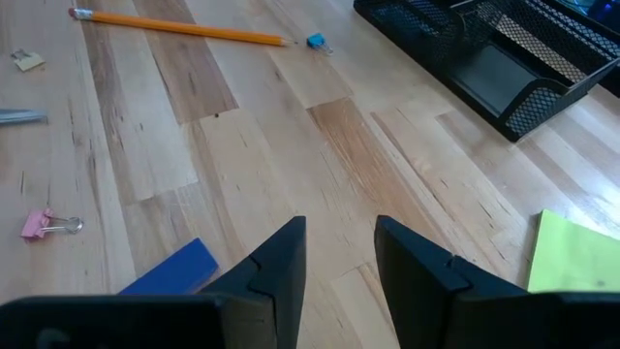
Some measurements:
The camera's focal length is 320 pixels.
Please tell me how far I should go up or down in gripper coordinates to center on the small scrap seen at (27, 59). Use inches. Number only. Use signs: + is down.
-2.2
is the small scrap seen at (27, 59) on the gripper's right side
No
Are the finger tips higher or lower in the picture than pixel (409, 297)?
Higher
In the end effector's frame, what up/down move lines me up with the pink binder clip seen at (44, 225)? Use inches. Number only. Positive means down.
1.0
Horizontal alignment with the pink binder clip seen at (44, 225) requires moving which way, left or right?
left
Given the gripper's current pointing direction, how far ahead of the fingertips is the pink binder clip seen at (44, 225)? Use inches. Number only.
1.9
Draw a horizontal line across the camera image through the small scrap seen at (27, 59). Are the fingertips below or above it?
Below
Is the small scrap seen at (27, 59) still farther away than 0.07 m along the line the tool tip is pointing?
Yes
